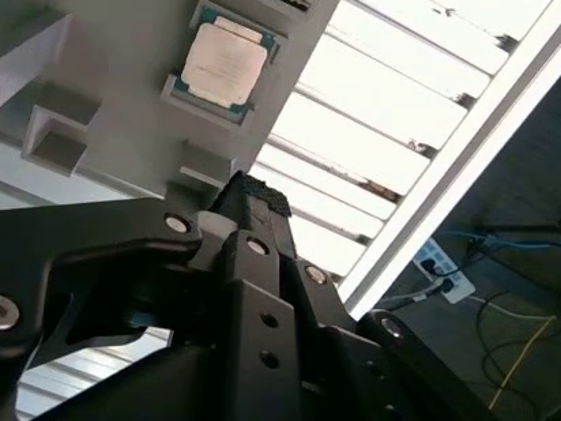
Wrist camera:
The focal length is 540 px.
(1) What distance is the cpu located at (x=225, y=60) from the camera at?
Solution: The cpu located at (x=225, y=60) sits about 318 millimeters away.
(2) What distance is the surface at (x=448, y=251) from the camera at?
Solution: The surface at (x=448, y=251) sits about 1384 millimeters away.
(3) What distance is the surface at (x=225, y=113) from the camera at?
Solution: The surface at (x=225, y=113) sits about 341 millimeters away.
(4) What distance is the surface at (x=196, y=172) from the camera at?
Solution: The surface at (x=196, y=172) sits about 329 millimeters away.
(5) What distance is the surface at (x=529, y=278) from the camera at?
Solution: The surface at (x=529, y=278) sits about 1419 millimeters away.
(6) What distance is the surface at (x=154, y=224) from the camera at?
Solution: The surface at (x=154, y=224) sits about 109 millimeters away.
